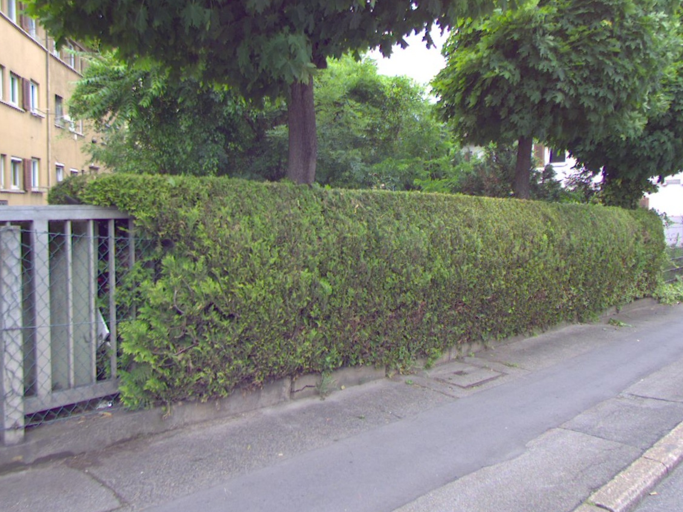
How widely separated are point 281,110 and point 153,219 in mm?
8948

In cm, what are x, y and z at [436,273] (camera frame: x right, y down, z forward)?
(85, 15, 567)

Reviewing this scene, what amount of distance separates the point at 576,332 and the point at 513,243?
1945mm

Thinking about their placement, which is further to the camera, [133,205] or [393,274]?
[393,274]

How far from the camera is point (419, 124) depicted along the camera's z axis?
13577mm

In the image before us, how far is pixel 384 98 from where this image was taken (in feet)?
41.7

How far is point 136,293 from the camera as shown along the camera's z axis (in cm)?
353

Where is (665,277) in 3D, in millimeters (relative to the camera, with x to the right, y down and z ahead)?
(6321, 380, 12809)

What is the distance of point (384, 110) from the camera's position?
42.2ft

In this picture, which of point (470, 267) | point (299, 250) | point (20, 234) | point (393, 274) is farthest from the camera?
point (470, 267)

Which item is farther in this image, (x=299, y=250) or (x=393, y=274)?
(x=393, y=274)

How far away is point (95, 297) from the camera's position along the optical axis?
3.42m

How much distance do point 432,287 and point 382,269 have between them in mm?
785

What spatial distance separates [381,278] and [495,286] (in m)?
1.96

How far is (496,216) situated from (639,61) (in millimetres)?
2575

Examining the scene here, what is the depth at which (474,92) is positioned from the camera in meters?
7.39

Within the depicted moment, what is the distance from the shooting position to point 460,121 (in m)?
8.30

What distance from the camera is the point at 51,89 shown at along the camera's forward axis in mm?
24350

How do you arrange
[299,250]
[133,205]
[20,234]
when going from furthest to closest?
[299,250], [133,205], [20,234]

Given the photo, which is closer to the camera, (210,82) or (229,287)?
(229,287)

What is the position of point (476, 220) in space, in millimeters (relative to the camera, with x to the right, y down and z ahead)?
(1340, -353, 6271)

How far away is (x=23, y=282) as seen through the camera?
3.16 metres

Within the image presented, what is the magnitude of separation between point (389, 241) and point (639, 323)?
17.9ft
